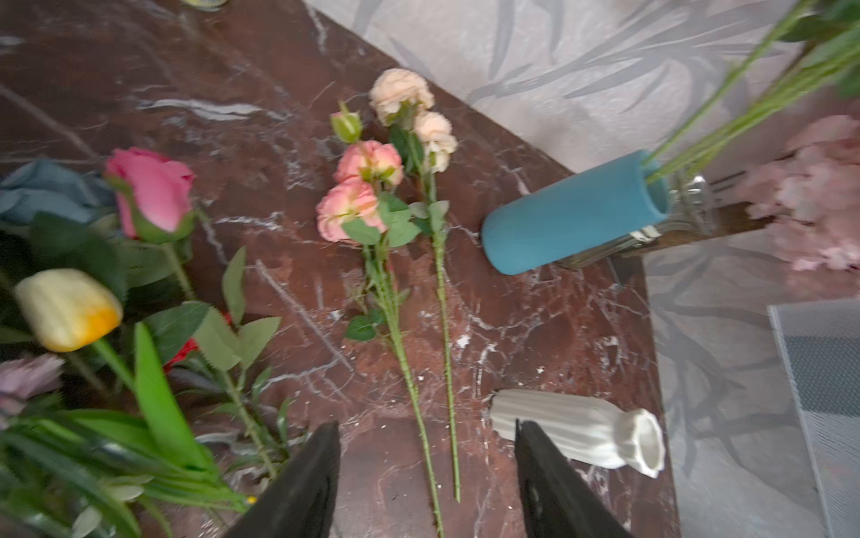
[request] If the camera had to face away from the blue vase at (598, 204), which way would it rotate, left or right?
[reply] Left
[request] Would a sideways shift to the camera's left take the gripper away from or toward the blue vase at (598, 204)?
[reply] Away from
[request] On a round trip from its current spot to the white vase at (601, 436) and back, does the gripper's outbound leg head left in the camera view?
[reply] No
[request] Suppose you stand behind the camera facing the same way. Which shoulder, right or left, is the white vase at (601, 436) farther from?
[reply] Left
